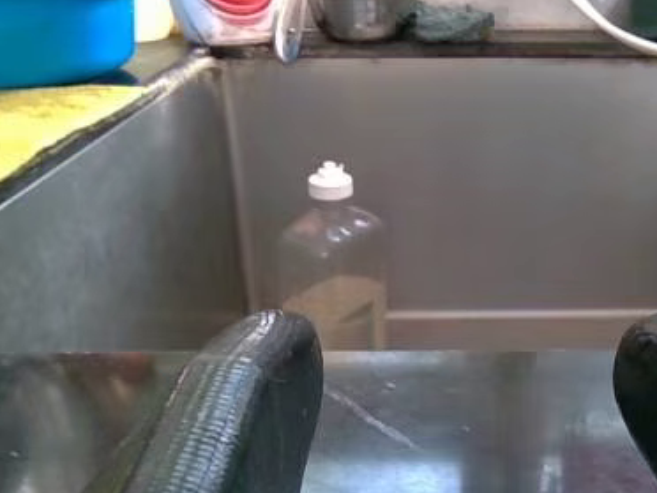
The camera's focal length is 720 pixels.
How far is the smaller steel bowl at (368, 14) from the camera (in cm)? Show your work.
Actual size ≈ 7.4 cm
Opposite edges: (311, 14), (414, 14)
Apparent size = 414 − 311 = 103 px
Distance = focal length × actual size ÷ apparent size = 720 × 7.4 ÷ 103 = 51.7 cm
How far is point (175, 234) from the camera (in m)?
0.420
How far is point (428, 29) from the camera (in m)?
0.513
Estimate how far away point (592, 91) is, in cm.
52.6
